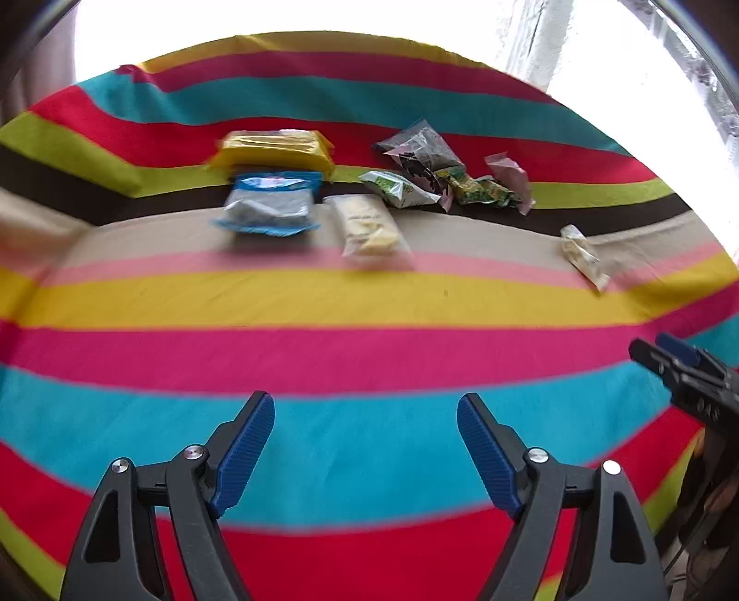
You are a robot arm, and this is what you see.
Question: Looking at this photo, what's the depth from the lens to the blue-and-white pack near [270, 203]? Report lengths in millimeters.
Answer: ~200 mm

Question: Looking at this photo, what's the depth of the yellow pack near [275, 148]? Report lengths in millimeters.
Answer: ~236 mm

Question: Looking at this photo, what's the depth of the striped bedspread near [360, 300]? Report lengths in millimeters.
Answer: ~178 mm

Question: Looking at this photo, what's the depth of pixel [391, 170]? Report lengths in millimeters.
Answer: ~298 mm

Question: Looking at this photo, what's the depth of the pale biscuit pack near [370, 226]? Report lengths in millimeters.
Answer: ~202 mm

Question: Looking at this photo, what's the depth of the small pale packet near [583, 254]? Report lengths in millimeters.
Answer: ~254 mm

